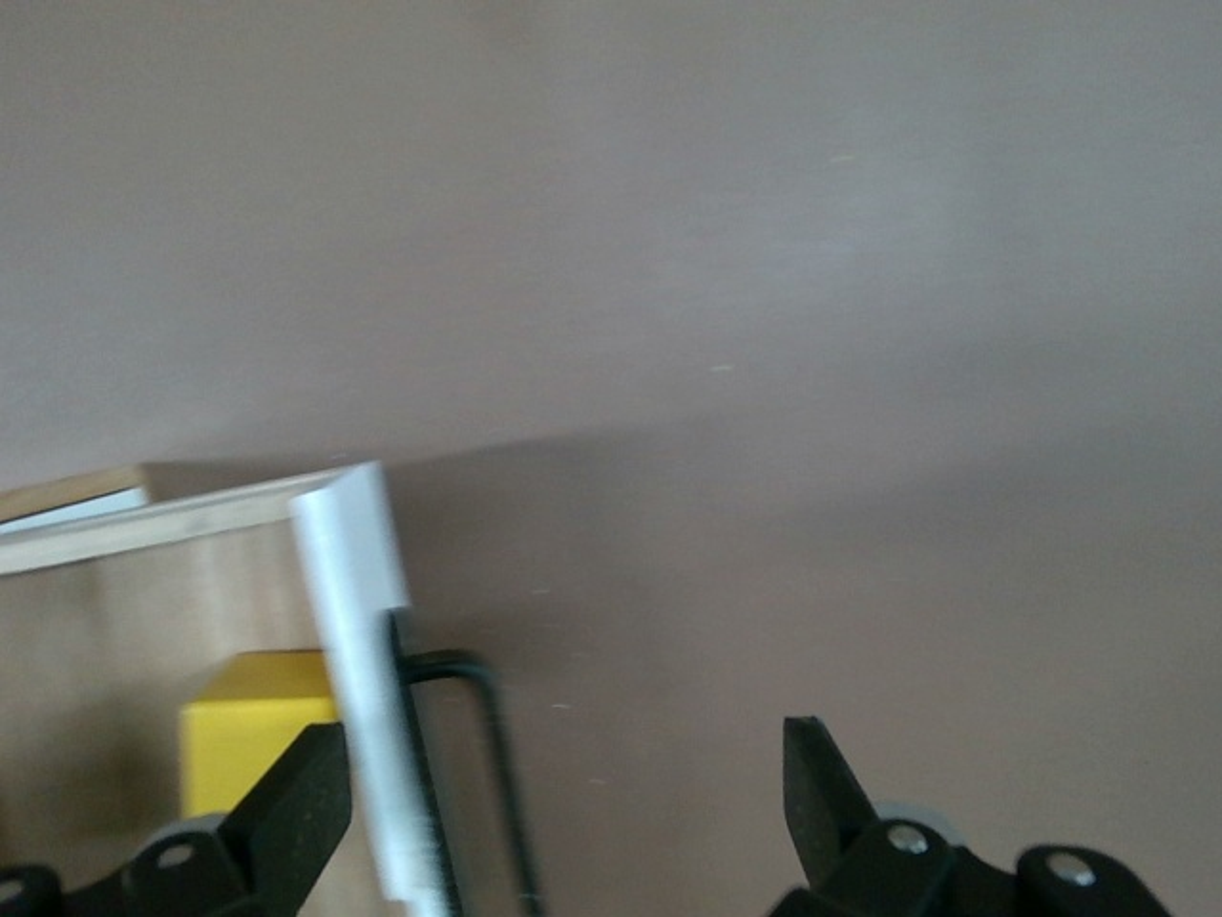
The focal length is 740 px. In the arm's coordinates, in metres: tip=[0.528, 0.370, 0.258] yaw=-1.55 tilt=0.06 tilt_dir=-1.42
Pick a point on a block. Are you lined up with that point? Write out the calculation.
Block: at (245, 736)
Spot straight below the gripper: (564, 518)
Offset right in the picture ~ -0.128 m
Offset up in the picture ~ -0.061 m
Picture right, in the arm's axes = (cos(yaw), sin(yaw)) = (cos(-1.55), sin(-1.55)) = (0.021, -1.000)
Picture up, in the arm's axes = (-sin(yaw), cos(yaw)) = (1.000, 0.021)
Move = offset right * picture right + offset up * picture up = -0.128 * (0.021, -1.000) + (-0.061) * (1.000, 0.021) = (-0.064, 0.127) m
Goal = tip + move = (0.528, 0.370) + (-0.064, 0.127) = (0.464, 0.497) m
Distance to move = sqrt((-0.064)**2 + 0.127**2) = 0.142 m
Lined up (within 0.02 m)? 0.142 >= 0.02, so no
